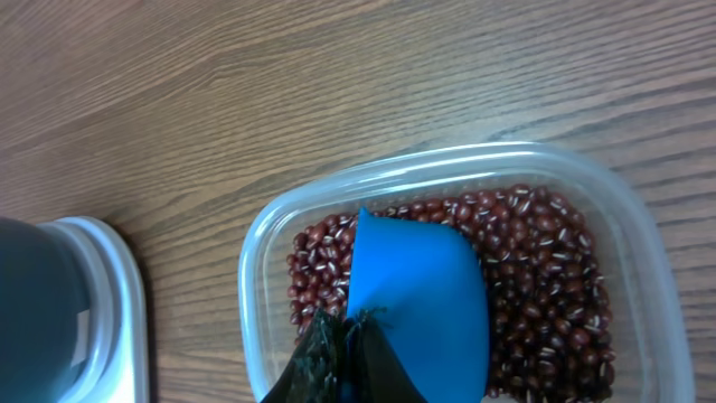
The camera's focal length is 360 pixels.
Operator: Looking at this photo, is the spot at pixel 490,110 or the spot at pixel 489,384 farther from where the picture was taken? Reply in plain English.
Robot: The spot at pixel 490,110 is more distant.
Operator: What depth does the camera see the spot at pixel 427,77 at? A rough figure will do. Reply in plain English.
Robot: About 0.21 m.
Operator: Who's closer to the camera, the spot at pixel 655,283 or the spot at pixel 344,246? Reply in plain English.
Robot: The closer one is the spot at pixel 655,283.
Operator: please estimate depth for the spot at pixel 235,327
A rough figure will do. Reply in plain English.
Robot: About 0.26 m from the camera.
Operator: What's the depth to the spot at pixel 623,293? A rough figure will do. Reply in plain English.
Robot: 0.12 m.
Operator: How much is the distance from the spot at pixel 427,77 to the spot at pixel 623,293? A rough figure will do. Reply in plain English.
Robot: approx 0.15 m
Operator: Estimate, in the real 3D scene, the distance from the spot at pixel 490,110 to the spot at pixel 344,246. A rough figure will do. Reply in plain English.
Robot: I get 0.11 m.
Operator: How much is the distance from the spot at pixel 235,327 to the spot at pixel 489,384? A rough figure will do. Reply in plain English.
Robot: About 0.17 m.
